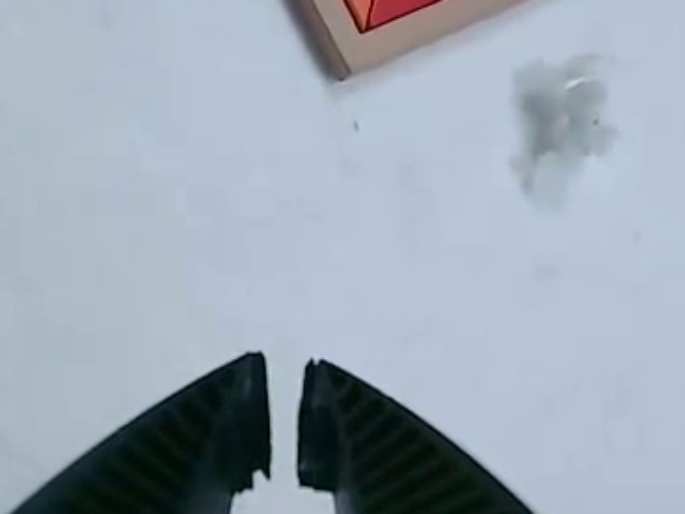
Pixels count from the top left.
[request] Need depth of point [566, 189] from the camera. (in millimetres) Reply in plain English.
[reply] From the lens, point [566, 189] is about 299 mm away.
[request] Which one is less deep in the scene, point [84, 207] or point [363, 138]? Reply in plain English.
[reply] Depth-wise, of point [84, 207] and point [363, 138], the nearer is point [84, 207].
[request] I'd like the distance from the camera to point [313, 97]. (in millimetres) Reply in plain English.
[reply] The depth of point [313, 97] is 260 mm.
